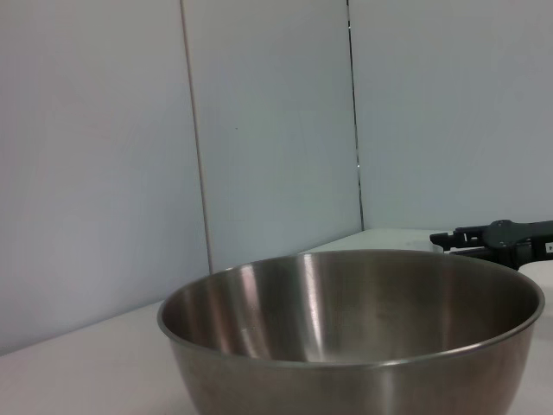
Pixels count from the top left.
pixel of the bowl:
(353, 338)
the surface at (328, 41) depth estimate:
88.4cm
